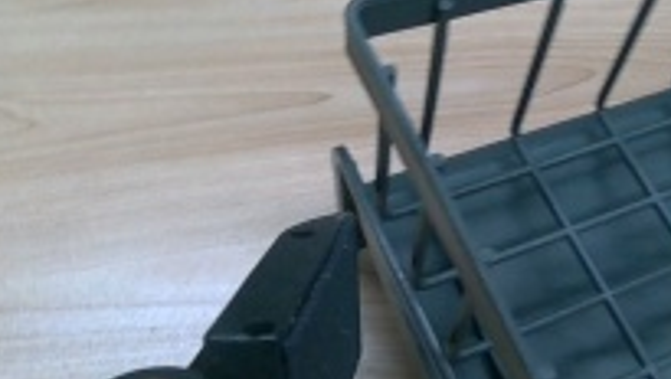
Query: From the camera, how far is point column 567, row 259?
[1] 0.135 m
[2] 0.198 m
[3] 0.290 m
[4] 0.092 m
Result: 2
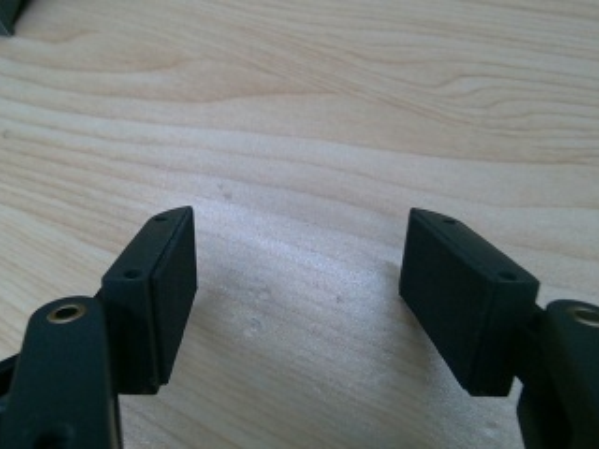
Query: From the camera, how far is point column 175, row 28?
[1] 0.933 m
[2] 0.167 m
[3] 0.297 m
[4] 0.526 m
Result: 2
